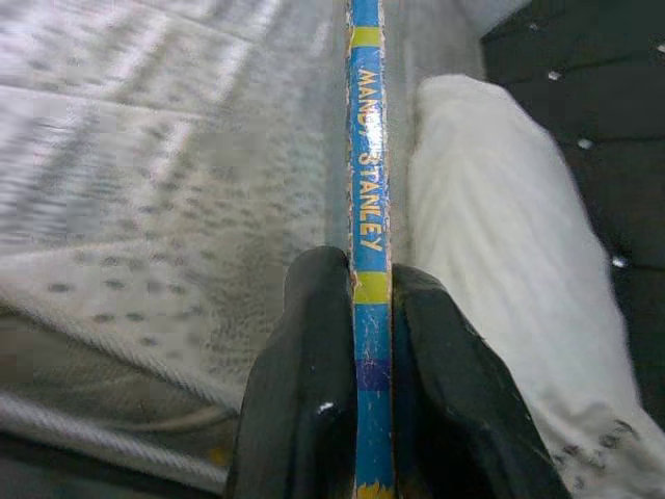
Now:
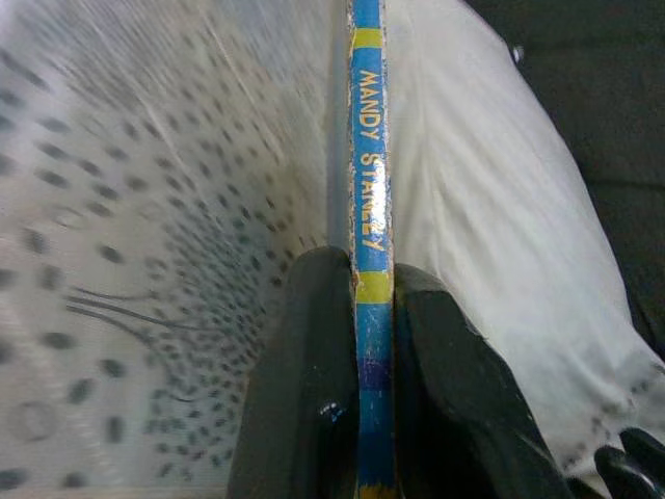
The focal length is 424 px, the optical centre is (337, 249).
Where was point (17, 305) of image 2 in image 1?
[161, 255]
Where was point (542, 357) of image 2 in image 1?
hidden
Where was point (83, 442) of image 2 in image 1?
[174, 317]
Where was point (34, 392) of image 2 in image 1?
[161, 290]
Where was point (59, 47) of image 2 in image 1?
[199, 148]
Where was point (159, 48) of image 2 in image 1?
[249, 146]
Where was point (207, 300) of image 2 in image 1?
[244, 279]
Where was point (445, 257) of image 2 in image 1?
hidden
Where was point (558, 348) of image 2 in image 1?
hidden
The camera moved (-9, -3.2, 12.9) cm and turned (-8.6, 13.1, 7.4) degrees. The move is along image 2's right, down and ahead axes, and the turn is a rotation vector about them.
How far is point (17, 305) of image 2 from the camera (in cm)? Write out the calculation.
Match in image 1: (161, 255)
Lens distortion: small
Without the rotation = (161, 255) rotated by (8.6, -13.1, -7.4) degrees = (30, 220)
Parallax in y = 220 - 305 = -85 px
Pixels from centre = 220 - 249 = -29 px
Depth = (focal length · move down - pixels from centre · move ahead) / parallax = (424 · (-3.2) - (-29) · 12.9) / (-85) = (-1356.8 - (-374.1)) / (-85) = -982.7 / (-85) = 11.6 cm
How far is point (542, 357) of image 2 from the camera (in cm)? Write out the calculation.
Match in image 1: hidden, so can't triangulate
Estimated depth ≈ 27.5 cm
